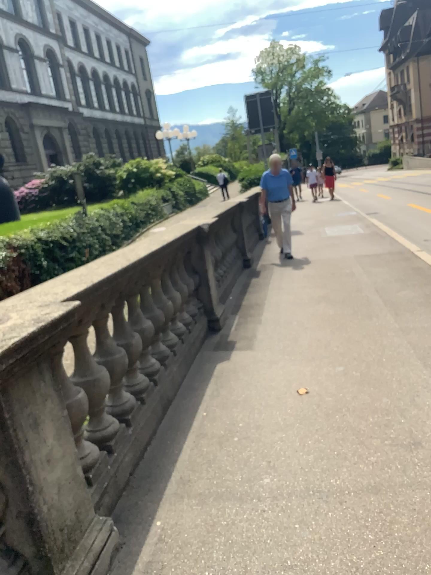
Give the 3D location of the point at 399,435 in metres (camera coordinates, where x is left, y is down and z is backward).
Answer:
(-0.97, 0.81, -2.54)

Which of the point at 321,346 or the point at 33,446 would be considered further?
the point at 321,346

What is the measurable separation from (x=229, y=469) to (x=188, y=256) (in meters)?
2.21

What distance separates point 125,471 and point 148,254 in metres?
1.25

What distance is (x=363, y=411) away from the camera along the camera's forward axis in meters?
2.82

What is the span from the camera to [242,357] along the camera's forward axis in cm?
387

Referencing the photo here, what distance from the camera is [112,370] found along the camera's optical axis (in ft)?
8.39

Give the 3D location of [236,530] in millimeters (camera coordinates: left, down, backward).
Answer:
(-88, 1029, -1999)

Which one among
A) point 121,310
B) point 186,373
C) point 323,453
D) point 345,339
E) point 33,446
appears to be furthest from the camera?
point 345,339

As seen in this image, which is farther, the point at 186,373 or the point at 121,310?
the point at 186,373

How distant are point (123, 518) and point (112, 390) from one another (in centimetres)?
67

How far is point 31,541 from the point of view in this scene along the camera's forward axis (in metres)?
1.59

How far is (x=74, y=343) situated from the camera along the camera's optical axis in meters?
2.14

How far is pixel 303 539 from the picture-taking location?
6.29 ft

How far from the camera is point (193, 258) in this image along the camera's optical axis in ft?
14.4

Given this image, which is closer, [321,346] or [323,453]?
[323,453]

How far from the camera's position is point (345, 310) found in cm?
463

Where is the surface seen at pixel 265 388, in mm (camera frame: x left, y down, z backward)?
(-341, 726, -3270)

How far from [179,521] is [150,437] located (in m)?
0.73

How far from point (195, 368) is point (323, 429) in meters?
1.31

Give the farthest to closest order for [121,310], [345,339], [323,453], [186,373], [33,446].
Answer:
[345,339] > [186,373] > [121,310] > [323,453] > [33,446]

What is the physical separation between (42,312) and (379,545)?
5.00 feet

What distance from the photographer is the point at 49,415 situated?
65.5 inches
